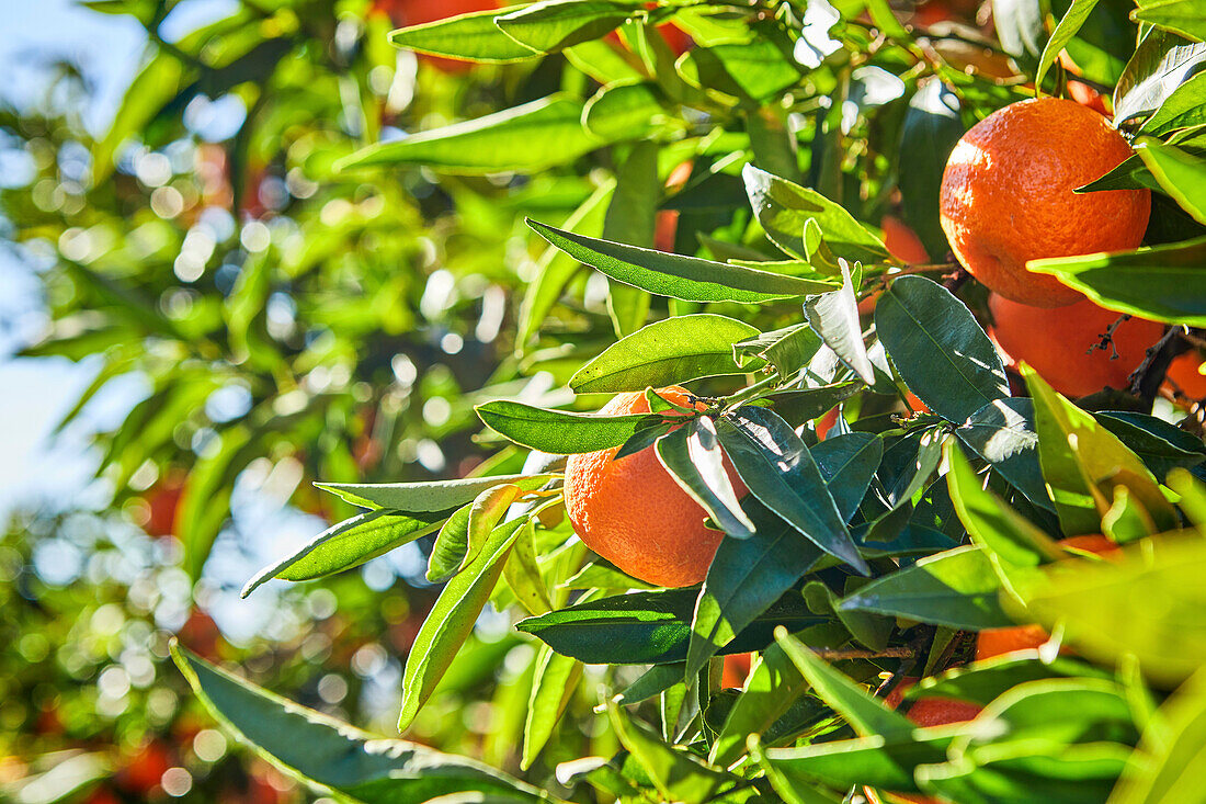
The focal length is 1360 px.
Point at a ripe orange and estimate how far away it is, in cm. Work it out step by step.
Location: (1036, 196)
Opposite edges: (964, 264), (1111, 127)
Size in the image = √((1111 − 964)² + (264 − 127)²) = 201 px
True size ≈ 6.4 cm
Distance = focal length × true size / size in the image = 1360 × 6.4 / 201 = 43.3 cm
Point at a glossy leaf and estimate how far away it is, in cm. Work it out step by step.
Location: (675, 271)
Opposite edges: (528, 225), (825, 287)
Size in the image = √((825 − 528)² + (287 − 225)²) = 303 px
True size ≈ 9.3 cm
Distance = focal length × true size / size in the image = 1360 × 9.3 / 303 = 41.7 cm
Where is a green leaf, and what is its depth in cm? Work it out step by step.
Location: (650, 627)
Opposite edges: (520, 631), (823, 619)
Size in the image = √((823 − 520)² + (631 − 619)²) = 303 px
True size ≈ 9.5 cm
Distance = focal length × true size / size in the image = 1360 × 9.5 / 303 = 42.6 cm
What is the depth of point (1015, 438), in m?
0.385
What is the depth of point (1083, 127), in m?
0.440
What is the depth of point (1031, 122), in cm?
43.8
